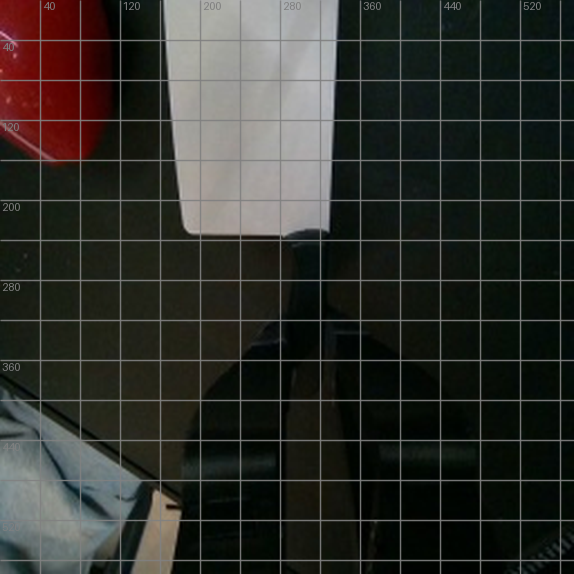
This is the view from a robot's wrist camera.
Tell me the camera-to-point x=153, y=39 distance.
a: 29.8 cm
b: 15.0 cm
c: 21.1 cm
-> b
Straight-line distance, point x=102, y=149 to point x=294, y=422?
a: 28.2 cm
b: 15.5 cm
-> b
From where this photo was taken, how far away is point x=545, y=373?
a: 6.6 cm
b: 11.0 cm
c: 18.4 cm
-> c
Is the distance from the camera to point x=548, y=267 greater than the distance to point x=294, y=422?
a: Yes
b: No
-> b
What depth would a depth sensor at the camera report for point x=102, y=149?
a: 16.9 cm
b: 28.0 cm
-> a
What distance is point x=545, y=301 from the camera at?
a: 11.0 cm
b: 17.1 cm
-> b
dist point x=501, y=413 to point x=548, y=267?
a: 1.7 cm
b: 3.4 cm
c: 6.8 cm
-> c
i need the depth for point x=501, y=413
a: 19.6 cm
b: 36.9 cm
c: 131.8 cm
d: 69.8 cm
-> a
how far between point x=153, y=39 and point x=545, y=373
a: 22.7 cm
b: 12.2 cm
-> a
